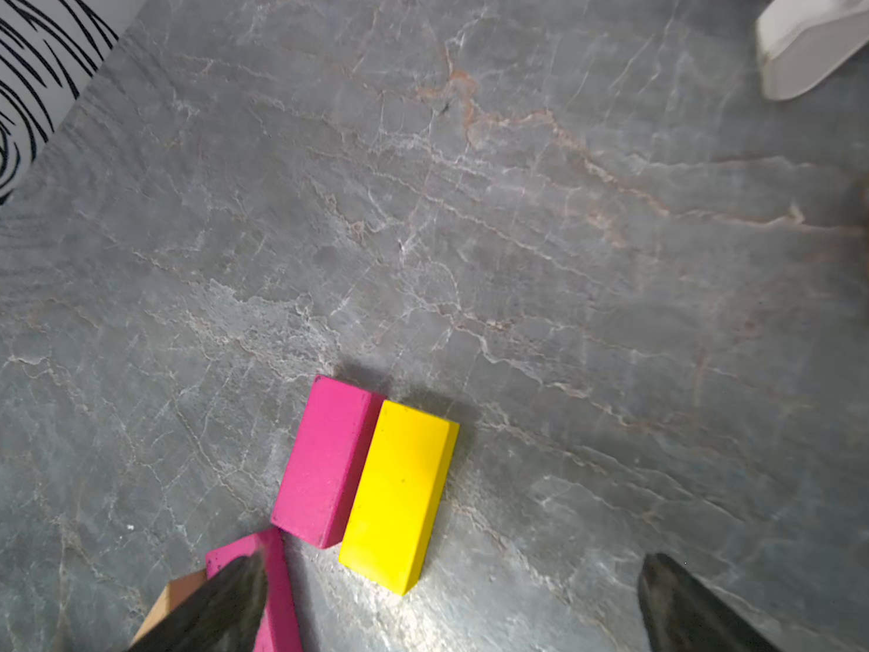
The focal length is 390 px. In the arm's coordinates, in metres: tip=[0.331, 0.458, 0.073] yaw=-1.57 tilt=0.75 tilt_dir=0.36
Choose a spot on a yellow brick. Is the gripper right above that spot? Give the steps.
Yellow brick: pixel (388, 533)
Going straight down, the gripper lands at: (502, 529)
Error right in the picture: about -0.041 m
Error up in the picture: about -0.002 m
Picture right, in the arm's axes = (cos(yaw), sin(yaw)) = (cos(-1.57), sin(-1.57)) = (0.001, -1.000)
Picture up, in the arm's axes = (-sin(yaw), cos(yaw)) = (1.000, 0.001)
Move = error right * picture right + error up * picture up = -0.041 * (0.001, -1.000) + (-0.002) * (1.000, 0.001) = (-0.002, 0.041) m
Goal = tip + move = (0.331, 0.458) + (-0.002, 0.041) = (0.329, 0.499) m
Distance to move = sqrt((-0.002)^2 + 0.041^2) = 0.041 m
Lined up (within 0.02 m)? 0.041 >= 0.02, so no
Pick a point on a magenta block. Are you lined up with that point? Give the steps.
Magenta block: pixel (341, 411)
Going straight down, the gripper lands at: (502, 529)
Error right in the picture: about -0.064 m
Error up in the picture: about 0.041 m
Picture right, in the arm's axes = (cos(yaw), sin(yaw)) = (cos(-1.57), sin(-1.57)) = (0.001, -1.000)
Picture up, in the arm's axes = (-sin(yaw), cos(yaw)) = (1.000, 0.001)
Move = error right * picture right + error up * picture up = -0.064 * (0.001, -1.000) + 0.041 * (1.000, 0.001) = (0.041, 0.064) m
Goal = tip + move = (0.331, 0.458) + (0.041, 0.064) = (0.372, 0.522) m
Distance to move = sqrt(0.041^2 + 0.064^2) = 0.076 m
Lined up (within 0.02 m)? 0.076 >= 0.02, so no
